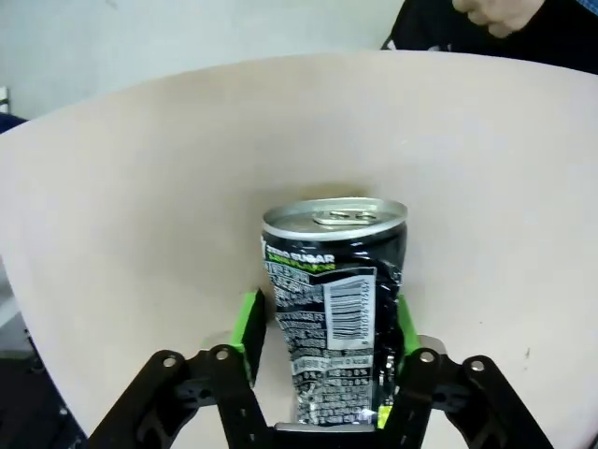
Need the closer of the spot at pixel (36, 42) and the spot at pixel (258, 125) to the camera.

The spot at pixel (258, 125).

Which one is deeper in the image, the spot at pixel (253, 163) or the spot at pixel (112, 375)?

The spot at pixel (112, 375).

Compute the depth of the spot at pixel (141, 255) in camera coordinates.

Roughly 6.0 inches.

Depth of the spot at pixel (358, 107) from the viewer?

Roughly 5.2 inches.

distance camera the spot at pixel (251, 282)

Roughly 6.1 inches.

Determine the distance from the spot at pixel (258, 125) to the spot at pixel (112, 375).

Roughly 6.7 inches.

